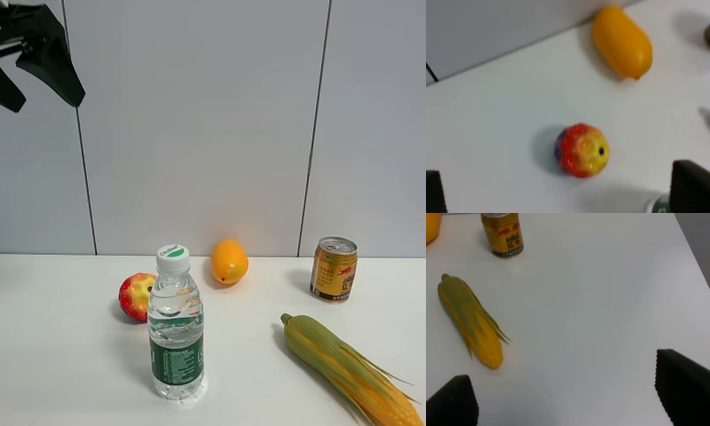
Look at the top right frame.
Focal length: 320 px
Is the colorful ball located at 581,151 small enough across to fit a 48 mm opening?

no

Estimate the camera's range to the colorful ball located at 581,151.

~0.37 m

